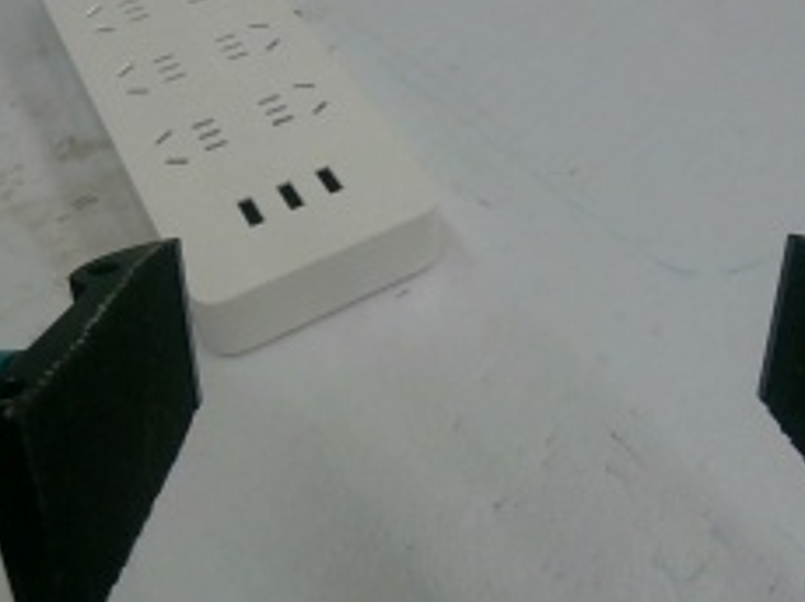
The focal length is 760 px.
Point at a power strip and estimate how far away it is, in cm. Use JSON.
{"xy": [278, 176], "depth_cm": 25.2}
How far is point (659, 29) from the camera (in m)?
0.34
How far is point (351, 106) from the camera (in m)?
0.27
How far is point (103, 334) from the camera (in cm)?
8.6
